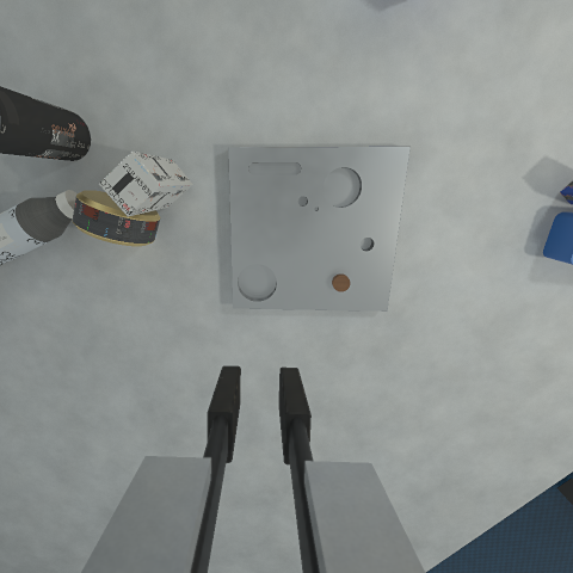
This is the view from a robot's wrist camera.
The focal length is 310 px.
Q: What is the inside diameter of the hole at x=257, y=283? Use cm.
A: 5 cm
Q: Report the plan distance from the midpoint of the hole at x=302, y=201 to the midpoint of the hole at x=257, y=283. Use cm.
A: 11 cm
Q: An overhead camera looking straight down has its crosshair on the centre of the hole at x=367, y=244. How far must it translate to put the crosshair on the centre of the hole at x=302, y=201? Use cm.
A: 9 cm
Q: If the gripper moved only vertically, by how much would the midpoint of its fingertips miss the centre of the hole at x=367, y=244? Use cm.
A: 12 cm
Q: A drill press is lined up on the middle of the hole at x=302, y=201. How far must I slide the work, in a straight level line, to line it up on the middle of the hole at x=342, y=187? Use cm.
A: 5 cm
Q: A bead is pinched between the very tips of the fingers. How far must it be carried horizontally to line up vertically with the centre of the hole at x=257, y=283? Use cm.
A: 4 cm
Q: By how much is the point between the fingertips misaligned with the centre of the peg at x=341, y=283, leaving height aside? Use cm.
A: 9 cm
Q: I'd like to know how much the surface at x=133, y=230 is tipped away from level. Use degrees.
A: 45 degrees
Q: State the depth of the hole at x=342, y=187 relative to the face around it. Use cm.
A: 1 cm
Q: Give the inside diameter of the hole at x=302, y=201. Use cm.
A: 1 cm
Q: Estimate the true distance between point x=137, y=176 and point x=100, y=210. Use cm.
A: 7 cm
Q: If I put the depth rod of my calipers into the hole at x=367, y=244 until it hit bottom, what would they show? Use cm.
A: 1 cm
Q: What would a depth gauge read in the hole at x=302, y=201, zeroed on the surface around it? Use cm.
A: 1 cm
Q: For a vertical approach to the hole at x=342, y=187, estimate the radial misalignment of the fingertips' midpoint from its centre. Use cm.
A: 11 cm
